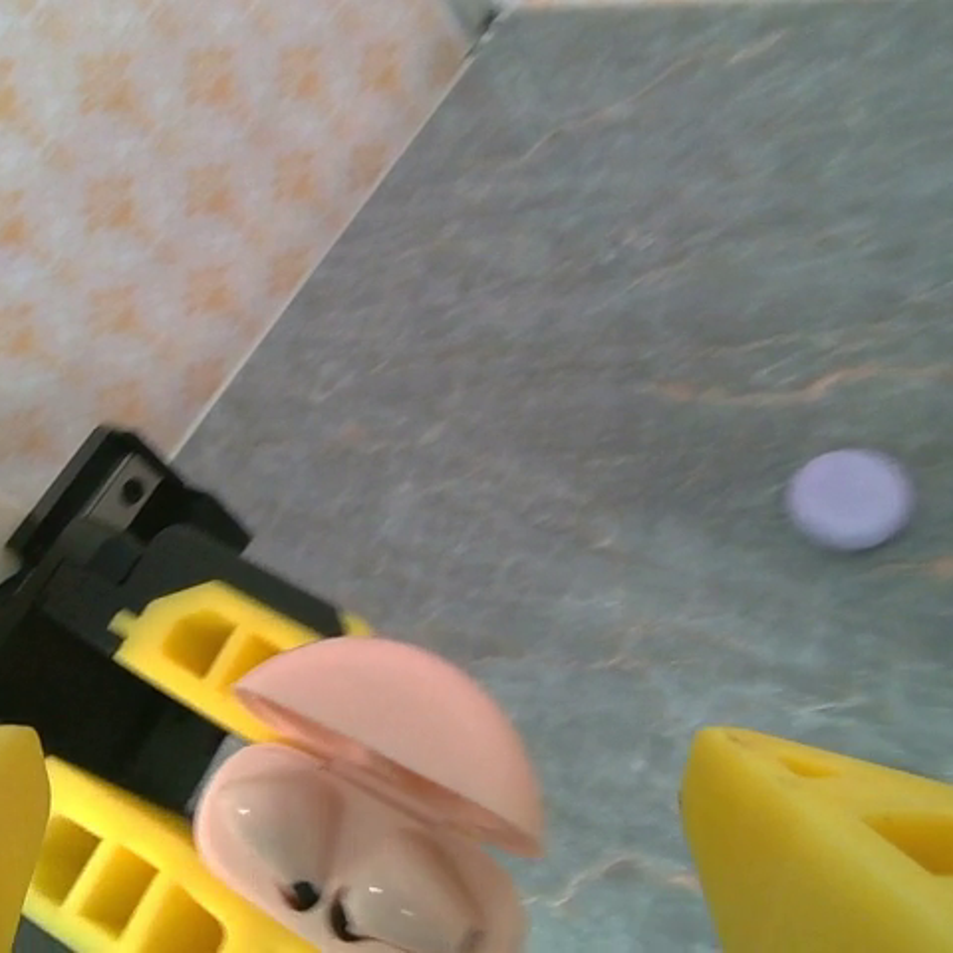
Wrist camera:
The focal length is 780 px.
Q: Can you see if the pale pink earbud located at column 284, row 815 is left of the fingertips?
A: yes
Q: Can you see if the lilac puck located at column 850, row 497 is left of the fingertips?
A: no
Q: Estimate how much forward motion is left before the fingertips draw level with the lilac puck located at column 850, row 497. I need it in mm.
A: 250 millimetres
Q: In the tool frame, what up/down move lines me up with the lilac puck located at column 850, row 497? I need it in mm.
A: down: 97 millimetres
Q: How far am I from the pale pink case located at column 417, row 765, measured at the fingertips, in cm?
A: 0.9 centimetres
